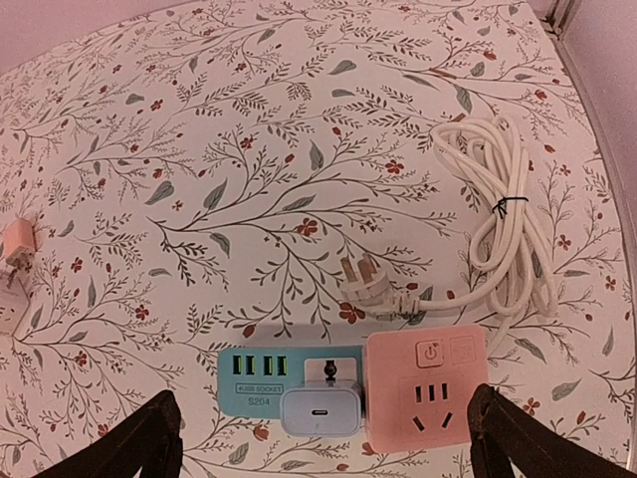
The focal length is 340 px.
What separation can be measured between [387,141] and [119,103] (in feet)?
1.09

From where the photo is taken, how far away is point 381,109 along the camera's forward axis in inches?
11.98

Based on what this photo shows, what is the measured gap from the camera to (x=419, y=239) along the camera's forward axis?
0.26m

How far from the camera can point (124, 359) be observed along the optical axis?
25.1 centimetres

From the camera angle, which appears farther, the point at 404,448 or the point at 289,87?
the point at 289,87

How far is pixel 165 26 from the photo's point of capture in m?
0.41

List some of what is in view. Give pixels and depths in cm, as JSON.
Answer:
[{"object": "white charger", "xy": [318, 408], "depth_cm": 16.0}, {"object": "white plug", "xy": [370, 291], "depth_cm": 21.8}, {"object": "pink socket block", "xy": [426, 386], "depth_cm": 14.1}, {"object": "teal power strip", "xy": [257, 378], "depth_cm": 20.8}]

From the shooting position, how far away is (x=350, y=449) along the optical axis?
21.2 centimetres

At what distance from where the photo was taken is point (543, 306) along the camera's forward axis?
0.23 m

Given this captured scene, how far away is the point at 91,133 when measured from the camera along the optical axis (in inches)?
13.74

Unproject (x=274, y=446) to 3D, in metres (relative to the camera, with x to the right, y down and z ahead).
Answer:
(-0.034, 0.156, 0.218)

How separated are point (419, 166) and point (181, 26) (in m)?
0.40

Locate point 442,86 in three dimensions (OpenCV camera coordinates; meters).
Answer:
(0.125, -0.153, 0.308)

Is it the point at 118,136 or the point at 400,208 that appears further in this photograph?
the point at 118,136

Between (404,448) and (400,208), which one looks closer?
(404,448)

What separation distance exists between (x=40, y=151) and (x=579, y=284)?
650 mm

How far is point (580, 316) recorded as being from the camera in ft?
0.72

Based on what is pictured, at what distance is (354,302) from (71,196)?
33.7 centimetres
